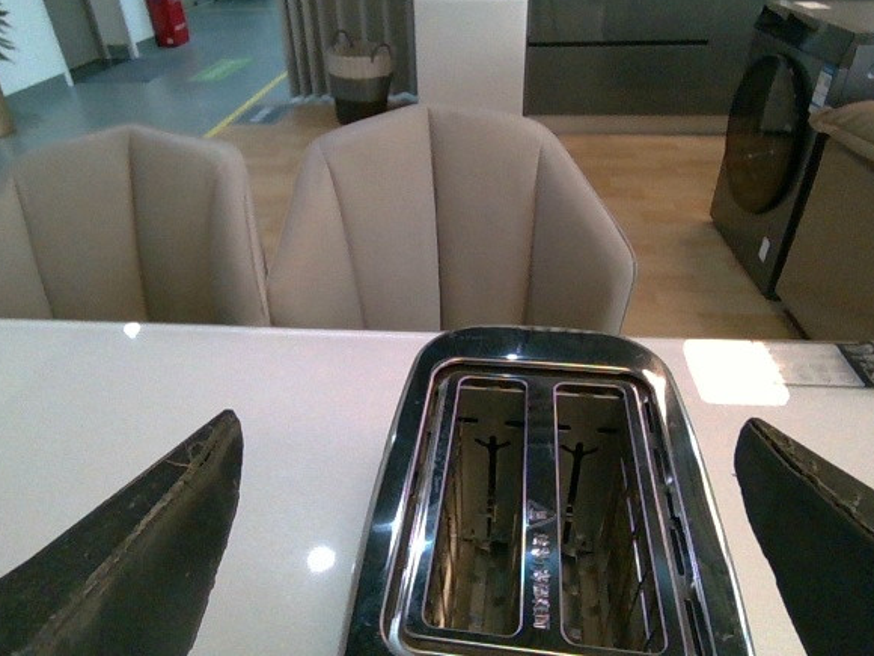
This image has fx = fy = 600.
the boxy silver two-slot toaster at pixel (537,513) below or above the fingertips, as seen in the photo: below
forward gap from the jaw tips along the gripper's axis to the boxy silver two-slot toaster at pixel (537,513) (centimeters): 10.8
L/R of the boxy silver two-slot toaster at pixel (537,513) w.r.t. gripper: right
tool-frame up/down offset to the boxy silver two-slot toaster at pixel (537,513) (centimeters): 14.6 down
